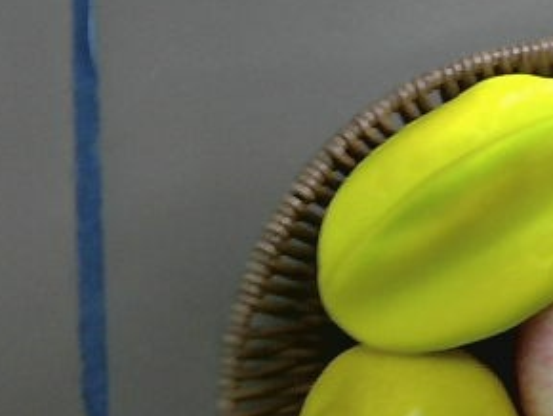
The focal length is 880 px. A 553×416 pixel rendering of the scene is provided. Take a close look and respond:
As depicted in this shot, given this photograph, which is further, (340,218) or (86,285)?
(86,285)

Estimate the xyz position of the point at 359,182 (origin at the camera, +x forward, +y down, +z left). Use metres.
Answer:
(0.268, -0.008, -0.025)

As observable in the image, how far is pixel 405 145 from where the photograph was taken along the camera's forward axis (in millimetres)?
265

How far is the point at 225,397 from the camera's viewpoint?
0.927 feet

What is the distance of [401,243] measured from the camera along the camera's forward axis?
24.7cm

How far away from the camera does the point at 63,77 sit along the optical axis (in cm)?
34.4

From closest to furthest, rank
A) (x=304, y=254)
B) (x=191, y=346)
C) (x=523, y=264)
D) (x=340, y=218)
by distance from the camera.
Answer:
(x=523, y=264) < (x=340, y=218) < (x=304, y=254) < (x=191, y=346)

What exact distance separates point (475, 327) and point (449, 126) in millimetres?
59

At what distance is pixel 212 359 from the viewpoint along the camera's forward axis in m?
0.329

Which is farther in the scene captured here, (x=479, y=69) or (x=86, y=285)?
(x=86, y=285)

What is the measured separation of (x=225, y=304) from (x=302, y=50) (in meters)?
0.098

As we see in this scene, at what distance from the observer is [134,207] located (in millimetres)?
337

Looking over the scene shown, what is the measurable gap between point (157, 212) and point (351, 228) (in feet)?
0.328

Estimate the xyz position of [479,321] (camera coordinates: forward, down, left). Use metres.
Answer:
(0.247, 0.032, -0.057)

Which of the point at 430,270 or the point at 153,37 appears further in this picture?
the point at 153,37

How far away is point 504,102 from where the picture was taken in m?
0.256

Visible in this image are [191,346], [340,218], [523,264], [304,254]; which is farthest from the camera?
[191,346]

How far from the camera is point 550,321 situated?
0.812 feet

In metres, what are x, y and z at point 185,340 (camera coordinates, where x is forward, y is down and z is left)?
(0.330, 0.047, 0.032)

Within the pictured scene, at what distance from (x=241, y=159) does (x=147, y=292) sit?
59mm

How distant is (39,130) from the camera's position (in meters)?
0.344

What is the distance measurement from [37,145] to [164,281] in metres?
0.071

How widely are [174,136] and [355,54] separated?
0.075m
